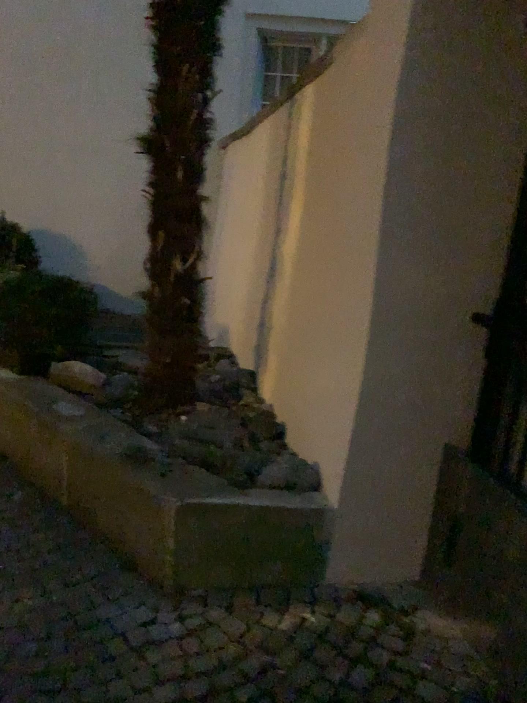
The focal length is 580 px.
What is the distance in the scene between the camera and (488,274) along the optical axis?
198 centimetres

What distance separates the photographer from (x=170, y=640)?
191 centimetres

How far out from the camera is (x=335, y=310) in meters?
2.45

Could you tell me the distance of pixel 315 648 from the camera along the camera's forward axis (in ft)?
6.15

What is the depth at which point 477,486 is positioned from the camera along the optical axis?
1.91m

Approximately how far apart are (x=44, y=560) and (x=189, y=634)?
0.76 meters

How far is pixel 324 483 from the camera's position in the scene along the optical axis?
2326 millimetres

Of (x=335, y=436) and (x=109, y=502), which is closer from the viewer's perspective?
(x=335, y=436)

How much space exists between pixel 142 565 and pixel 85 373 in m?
1.37

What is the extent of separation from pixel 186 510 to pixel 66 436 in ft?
3.09

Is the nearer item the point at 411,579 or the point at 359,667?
the point at 359,667

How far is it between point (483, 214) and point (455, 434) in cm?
78

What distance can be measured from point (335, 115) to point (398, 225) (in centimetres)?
94

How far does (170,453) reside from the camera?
2.51 meters

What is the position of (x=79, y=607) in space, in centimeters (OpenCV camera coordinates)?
(-65, 93, 207)

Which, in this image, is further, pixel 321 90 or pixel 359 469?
pixel 321 90

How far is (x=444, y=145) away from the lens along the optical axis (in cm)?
185

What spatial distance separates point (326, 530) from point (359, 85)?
1.67 metres

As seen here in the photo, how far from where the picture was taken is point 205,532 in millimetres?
2115

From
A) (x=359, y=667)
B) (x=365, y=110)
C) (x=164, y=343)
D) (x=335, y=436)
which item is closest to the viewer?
(x=359, y=667)

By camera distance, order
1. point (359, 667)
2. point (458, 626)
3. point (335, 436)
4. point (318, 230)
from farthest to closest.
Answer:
point (318, 230) → point (335, 436) → point (458, 626) → point (359, 667)

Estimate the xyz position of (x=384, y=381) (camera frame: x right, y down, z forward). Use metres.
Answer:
(0.42, 0.13, 2.03)

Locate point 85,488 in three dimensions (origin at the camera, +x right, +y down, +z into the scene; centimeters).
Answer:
(-82, 67, 269)
